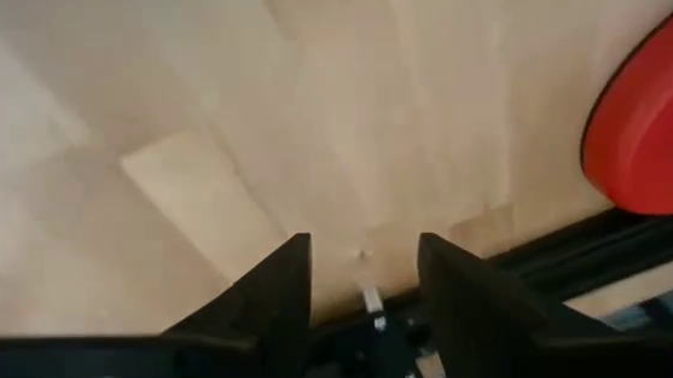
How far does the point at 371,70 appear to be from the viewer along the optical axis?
17.7 centimetres

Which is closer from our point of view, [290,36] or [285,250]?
[285,250]

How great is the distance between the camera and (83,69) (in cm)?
15.2

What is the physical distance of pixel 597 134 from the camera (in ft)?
0.726

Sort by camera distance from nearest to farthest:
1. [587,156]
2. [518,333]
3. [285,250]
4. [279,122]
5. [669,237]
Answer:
[518,333]
[285,250]
[279,122]
[587,156]
[669,237]

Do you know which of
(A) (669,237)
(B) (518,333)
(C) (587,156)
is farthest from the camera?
(A) (669,237)

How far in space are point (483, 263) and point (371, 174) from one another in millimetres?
131

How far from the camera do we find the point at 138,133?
0.567ft

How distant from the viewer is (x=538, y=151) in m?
0.233

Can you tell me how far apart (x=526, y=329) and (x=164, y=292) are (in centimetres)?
22.8

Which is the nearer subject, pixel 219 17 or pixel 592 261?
pixel 219 17

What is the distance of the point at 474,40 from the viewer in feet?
0.591

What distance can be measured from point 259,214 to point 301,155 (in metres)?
0.044

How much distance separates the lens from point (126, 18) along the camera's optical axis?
5.68 inches

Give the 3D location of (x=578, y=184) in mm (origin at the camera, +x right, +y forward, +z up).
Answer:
(160, 257, 3)

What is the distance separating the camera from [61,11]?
0.455 ft

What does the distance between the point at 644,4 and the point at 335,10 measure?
155 mm

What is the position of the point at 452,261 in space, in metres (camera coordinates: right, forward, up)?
(0.026, 0.087, -0.016)

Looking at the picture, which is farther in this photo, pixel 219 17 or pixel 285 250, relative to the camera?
pixel 219 17

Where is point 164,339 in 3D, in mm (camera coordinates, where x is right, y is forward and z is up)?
(-15, 35, -13)

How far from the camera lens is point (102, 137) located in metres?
0.170

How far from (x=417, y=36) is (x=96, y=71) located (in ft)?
0.438

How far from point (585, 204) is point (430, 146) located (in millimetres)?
141
